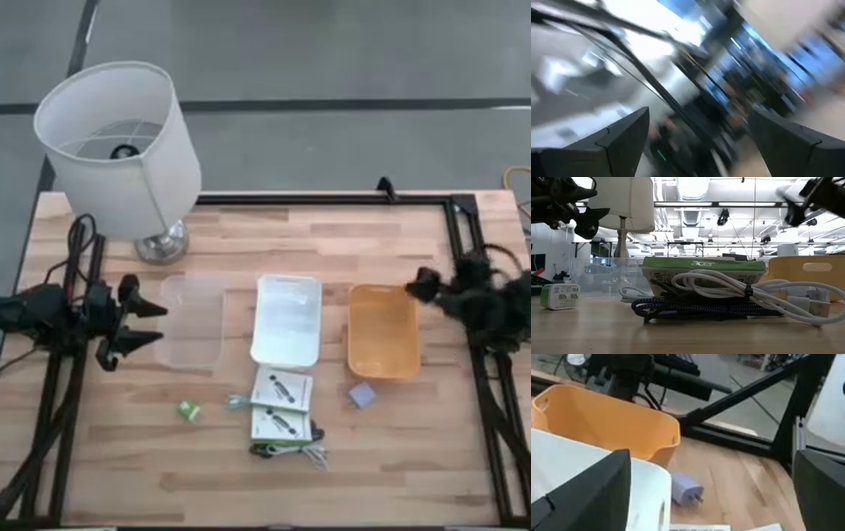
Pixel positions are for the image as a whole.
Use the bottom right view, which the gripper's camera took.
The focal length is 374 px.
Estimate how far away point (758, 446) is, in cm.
79.6
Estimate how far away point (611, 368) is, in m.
0.73
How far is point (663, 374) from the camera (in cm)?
95.8
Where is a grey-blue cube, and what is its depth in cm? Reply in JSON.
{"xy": [687, 492], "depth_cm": 52.6}
